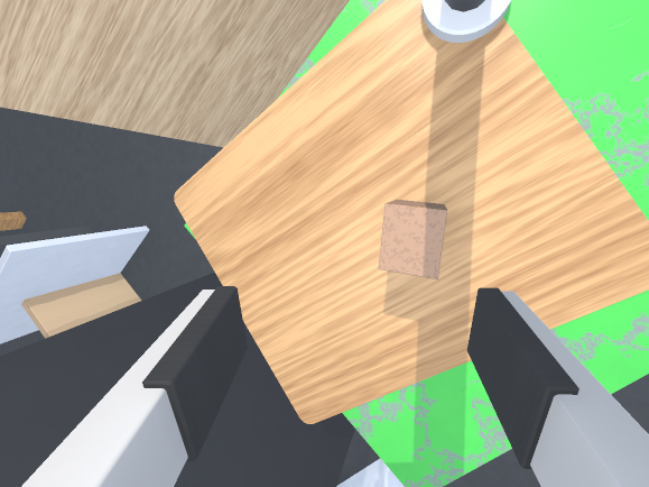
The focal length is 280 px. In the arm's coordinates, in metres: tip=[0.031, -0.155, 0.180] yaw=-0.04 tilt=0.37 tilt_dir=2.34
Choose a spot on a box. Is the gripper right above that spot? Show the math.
Box: pixel (413, 238)
Where the gripper would land: (408, 231)
Error right in the picture ≈ 0.005 m
Error up in the picture ≈ -0.007 m
Picture right, in the arm's axes = (cos(yaw), sin(yaw)) = (cos(-0.04), sin(-0.04)) = (0.999, -0.040)
Picture up, in the arm's axes = (-sin(yaw), cos(yaw)) = (0.040, 0.999)
Move = error right * picture right + error up * picture up = 0.005 * (0.999, -0.040) + (-0.007) * (0.040, 0.999) = (0.005, -0.007) m
Goal = tip + move = (0.031, -0.155) + (0.005, -0.007) = (0.036, -0.162) m
Distance to move = sqrt(0.005^2 + (-0.007)^2) = 0.009 m
Lined up (within 0.02 m)? 0.009 < 0.02, so yes
